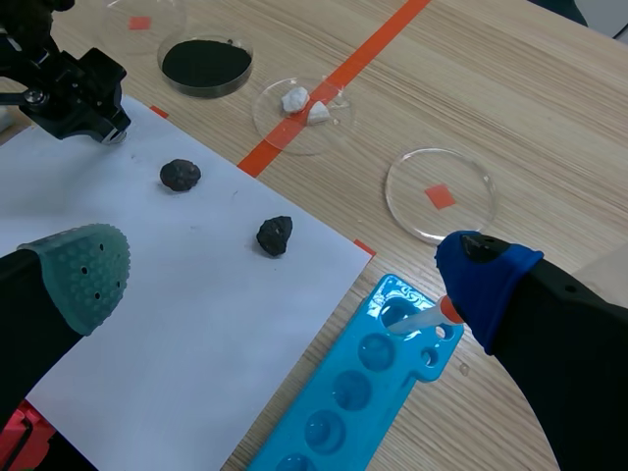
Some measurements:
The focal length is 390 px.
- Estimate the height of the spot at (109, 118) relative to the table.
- Approx. 46 millimetres
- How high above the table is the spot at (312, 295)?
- Approx. 0 millimetres
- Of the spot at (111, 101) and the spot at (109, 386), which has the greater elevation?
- The spot at (111, 101)
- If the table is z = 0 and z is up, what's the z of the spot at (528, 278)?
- Approx. 192 millimetres
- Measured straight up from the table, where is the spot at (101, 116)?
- Approx. 52 millimetres
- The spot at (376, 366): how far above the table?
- Approx. 70 millimetres
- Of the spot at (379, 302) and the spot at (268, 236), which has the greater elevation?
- The spot at (379, 302)
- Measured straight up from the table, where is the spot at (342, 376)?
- Approx. 71 millimetres
